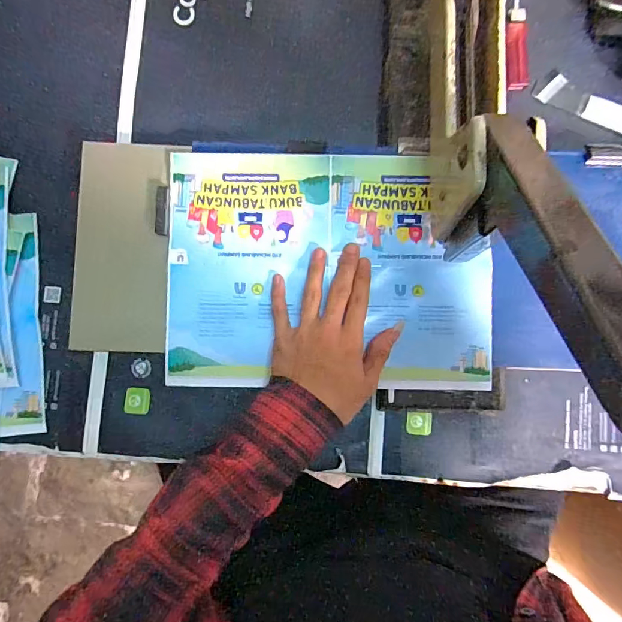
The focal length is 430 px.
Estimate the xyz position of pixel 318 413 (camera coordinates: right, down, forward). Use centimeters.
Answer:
(0.6, 8.5, 35.7)

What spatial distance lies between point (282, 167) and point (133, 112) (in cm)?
17.9

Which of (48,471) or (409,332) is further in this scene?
(48,471)

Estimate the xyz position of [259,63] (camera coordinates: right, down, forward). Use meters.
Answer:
(-0.056, -0.265, 0.462)

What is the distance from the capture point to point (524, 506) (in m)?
0.484

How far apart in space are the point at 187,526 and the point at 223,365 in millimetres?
143

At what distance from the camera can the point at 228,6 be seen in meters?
0.469

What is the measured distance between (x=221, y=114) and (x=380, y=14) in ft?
0.635

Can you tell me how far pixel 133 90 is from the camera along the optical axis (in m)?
0.455

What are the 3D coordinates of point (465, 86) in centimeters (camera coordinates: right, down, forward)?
(13.8, -20.0, 39.1)

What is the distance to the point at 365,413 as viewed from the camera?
0.425 m

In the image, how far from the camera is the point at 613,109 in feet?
1.507

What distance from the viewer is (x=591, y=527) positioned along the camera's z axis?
88.2 cm

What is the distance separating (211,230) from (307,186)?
0.101 metres

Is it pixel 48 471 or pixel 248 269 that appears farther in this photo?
pixel 48 471

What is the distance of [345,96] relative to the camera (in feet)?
1.477

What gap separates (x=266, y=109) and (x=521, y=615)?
20.68 inches

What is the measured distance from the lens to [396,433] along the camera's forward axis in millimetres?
424

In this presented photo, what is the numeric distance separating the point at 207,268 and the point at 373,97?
0.797ft

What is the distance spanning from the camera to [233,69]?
1.518 ft
